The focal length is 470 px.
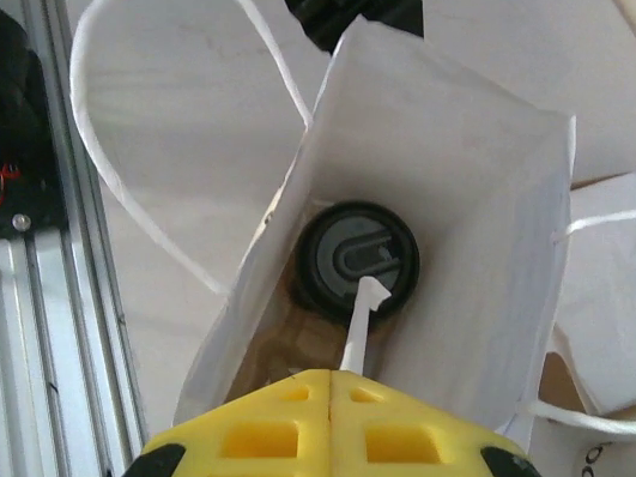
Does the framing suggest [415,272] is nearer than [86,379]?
Yes

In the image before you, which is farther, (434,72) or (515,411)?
(434,72)

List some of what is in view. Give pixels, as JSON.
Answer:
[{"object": "white stirrer", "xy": [357, 318]}]

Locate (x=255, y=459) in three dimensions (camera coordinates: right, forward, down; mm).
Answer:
(-8, 61, 28)

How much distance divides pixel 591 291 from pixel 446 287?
0.22 metres

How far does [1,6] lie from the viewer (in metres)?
0.49

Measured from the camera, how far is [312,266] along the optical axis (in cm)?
32.3

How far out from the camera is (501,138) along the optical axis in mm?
244

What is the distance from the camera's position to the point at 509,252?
0.24m

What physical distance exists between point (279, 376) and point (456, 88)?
257 mm

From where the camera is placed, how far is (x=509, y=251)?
0.24 metres

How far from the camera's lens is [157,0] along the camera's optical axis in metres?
0.53

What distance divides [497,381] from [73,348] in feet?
1.12

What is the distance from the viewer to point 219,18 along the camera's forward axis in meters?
0.53

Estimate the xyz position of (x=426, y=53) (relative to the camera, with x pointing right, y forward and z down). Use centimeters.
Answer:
(5.3, 22.4, -9.0)

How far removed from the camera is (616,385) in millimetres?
408

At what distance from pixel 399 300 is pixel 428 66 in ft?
0.51

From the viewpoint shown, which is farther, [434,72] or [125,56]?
[125,56]
